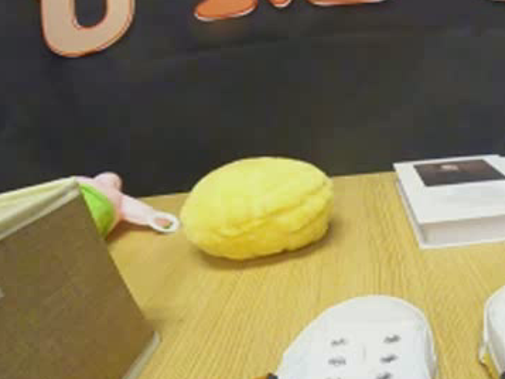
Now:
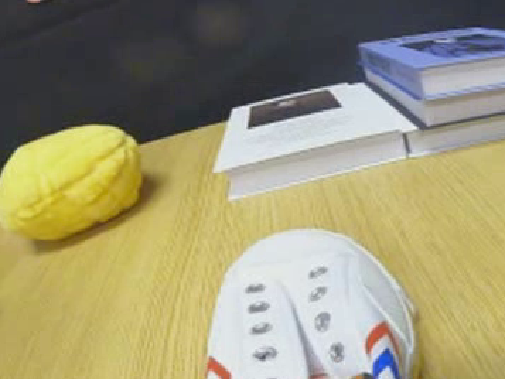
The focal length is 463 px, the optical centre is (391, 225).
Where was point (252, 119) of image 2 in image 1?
[424, 177]
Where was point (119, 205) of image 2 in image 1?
[312, 237]
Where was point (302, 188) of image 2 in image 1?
[498, 242]
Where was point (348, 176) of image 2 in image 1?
out of view
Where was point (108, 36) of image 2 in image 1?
[271, 69]
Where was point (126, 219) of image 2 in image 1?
[315, 251]
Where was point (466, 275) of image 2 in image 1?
out of view
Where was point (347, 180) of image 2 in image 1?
out of view
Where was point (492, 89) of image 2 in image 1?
out of view
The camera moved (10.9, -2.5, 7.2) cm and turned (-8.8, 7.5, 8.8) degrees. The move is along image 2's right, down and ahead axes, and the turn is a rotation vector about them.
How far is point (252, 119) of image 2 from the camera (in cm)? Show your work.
In image 1: (424, 177)
Lens distortion: too large to triangulate
Depth ≈ 48.6 cm
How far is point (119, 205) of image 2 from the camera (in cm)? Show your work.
In image 1: (312, 237)
Lens distortion: too large to triangulate
Depth ≈ 37.7 cm
